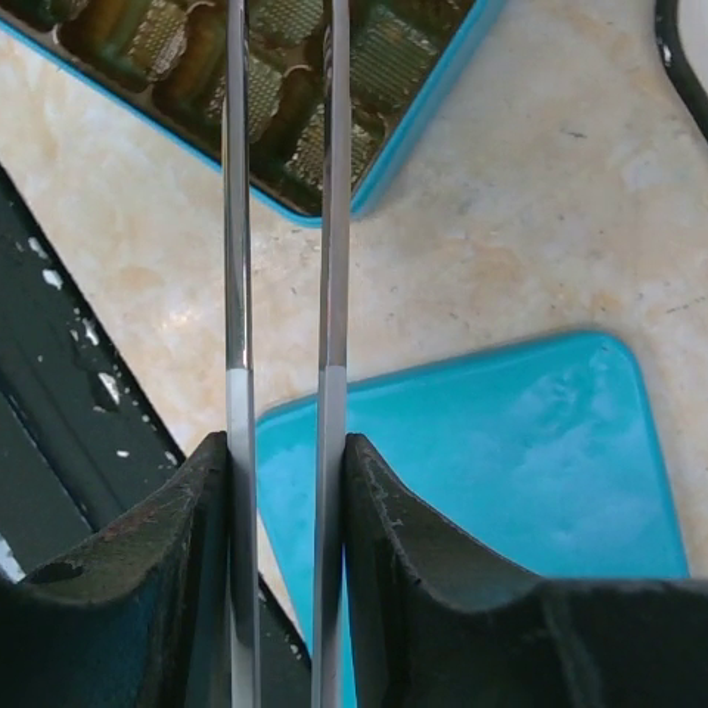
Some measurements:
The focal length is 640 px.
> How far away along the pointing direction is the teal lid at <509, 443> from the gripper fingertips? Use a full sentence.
The forward offset of the teal lid at <509, 443> from the gripper's fingertips along the gripper's pointing direction is 3.0 inches.
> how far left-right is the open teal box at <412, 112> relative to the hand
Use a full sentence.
Measured left/right from the fingertips, the open teal box at <412, 112> sits 1.6 inches to the right.
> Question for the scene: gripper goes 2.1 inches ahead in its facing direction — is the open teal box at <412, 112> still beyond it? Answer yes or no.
yes
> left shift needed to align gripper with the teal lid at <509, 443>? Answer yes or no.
no
